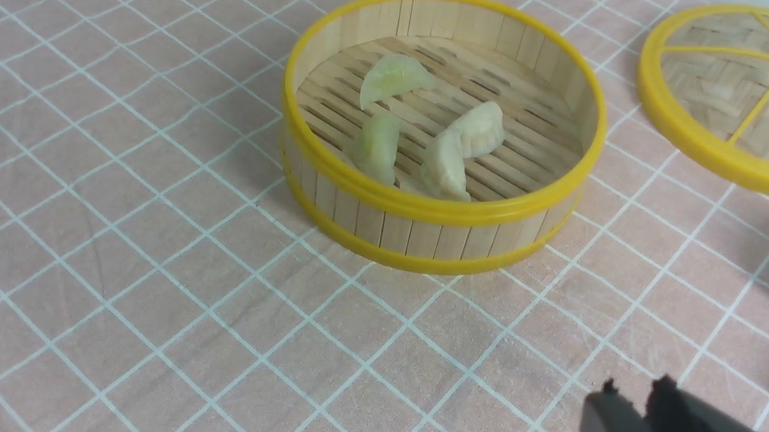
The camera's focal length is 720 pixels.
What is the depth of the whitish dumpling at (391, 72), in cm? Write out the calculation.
Physical size ≈ 2.8 cm
Edges: (386, 56), (398, 94)
Size in pixels = √((398 − 386)² + (94 − 56)²) = 40 px
Depth = focal length × physical size / size in pixels = 720 × 2.8 / 40 = 50.4 cm
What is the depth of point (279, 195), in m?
0.504
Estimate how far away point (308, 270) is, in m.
0.469
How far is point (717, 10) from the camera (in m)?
0.638
